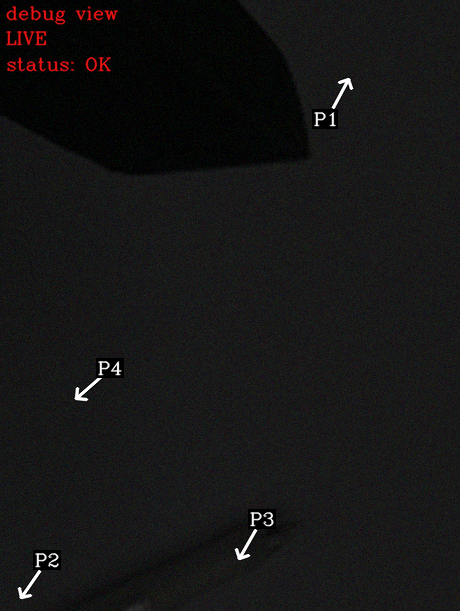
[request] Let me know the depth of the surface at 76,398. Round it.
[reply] 0.19m.
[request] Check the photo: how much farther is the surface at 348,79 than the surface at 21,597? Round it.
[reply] 0.04m.
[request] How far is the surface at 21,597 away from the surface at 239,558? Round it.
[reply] 0.06m.
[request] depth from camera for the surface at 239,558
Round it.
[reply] 0.22m.
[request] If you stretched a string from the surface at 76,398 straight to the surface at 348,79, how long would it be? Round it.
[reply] 0.11m.
